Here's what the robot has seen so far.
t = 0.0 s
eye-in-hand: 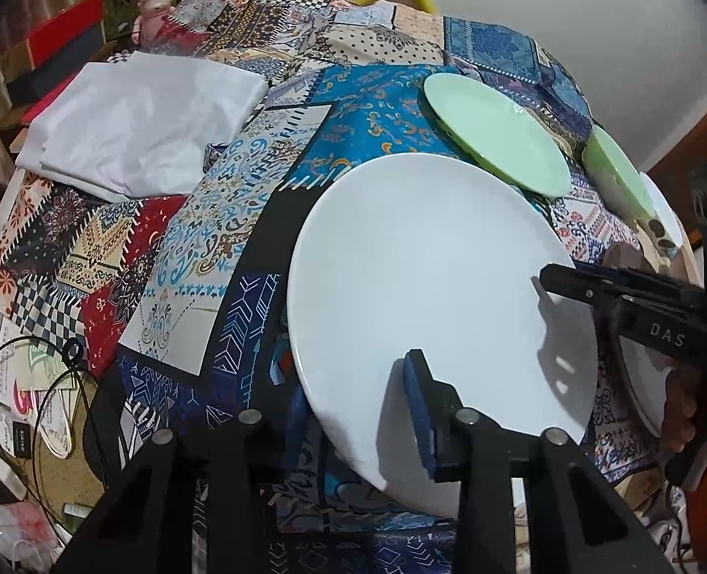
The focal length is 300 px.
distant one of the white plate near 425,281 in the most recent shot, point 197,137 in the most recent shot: point 197,137 in the most recent shot
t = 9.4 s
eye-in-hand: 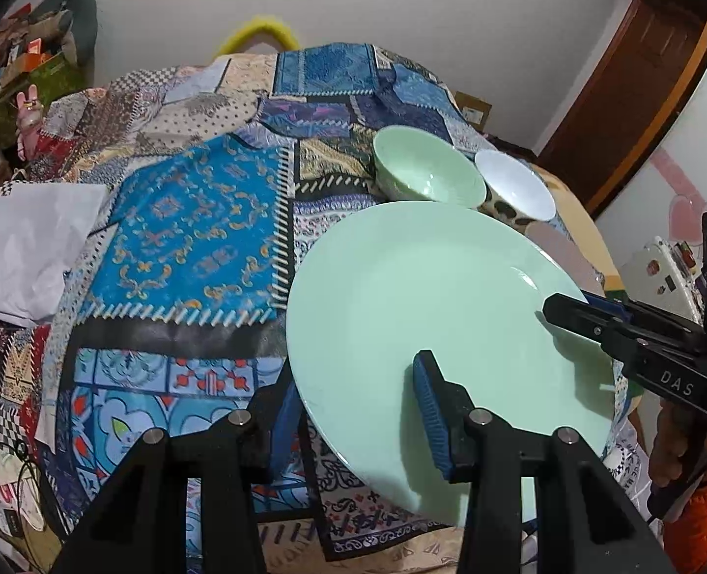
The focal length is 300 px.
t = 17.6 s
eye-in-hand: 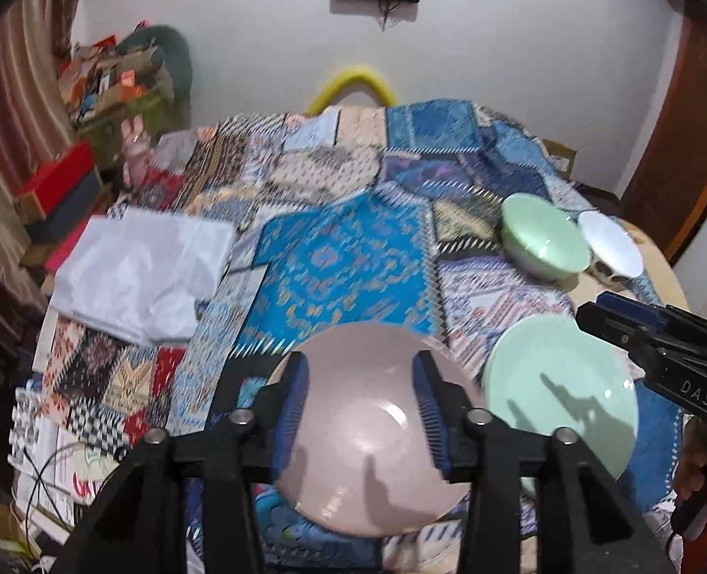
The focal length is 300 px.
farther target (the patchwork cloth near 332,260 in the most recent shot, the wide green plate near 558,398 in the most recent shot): the patchwork cloth
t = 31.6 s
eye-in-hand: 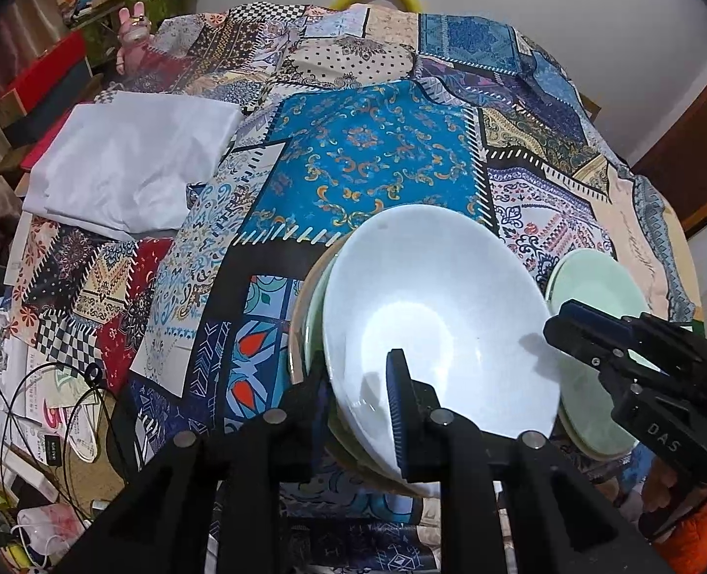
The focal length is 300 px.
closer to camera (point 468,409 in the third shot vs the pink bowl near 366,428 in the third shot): point 468,409 in the third shot
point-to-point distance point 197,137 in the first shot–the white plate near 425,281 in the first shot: 0.389 m
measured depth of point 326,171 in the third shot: 0.579 m
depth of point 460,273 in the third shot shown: 0.349 m
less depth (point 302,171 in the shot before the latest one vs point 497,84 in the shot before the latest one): point 302,171 in the shot before the latest one
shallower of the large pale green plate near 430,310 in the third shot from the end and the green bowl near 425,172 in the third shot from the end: the large pale green plate
